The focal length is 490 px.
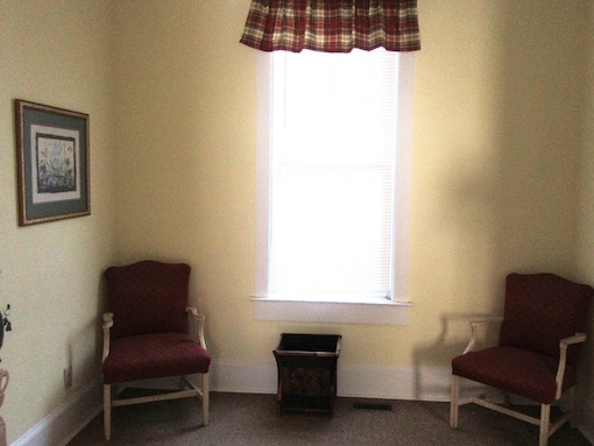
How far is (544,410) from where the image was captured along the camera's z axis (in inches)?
99.9

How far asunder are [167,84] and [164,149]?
0.43 metres

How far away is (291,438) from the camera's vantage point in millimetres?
2809

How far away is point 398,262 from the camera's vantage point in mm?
3240

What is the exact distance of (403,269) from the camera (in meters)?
3.24

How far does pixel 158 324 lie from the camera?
125 inches

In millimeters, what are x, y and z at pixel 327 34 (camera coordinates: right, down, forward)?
(199, -1204, 3119)

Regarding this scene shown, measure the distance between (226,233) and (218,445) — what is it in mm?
1312

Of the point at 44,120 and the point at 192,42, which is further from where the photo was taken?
the point at 192,42

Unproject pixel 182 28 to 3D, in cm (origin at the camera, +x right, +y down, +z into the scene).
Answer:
(-75, -128, 324)

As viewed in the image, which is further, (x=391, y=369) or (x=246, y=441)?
(x=391, y=369)

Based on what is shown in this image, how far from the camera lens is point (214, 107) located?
3.27 m

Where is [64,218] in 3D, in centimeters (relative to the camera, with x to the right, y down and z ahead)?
(-129, -3, 276)

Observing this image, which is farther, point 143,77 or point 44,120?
point 143,77

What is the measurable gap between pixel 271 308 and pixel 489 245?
4.95 ft

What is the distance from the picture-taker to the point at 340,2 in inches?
122

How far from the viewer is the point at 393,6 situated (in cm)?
308

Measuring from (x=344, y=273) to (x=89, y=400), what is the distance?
1792 mm

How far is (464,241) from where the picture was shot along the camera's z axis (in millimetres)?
3196

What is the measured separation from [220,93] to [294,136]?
1.84ft

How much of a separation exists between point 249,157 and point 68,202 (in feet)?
3.71
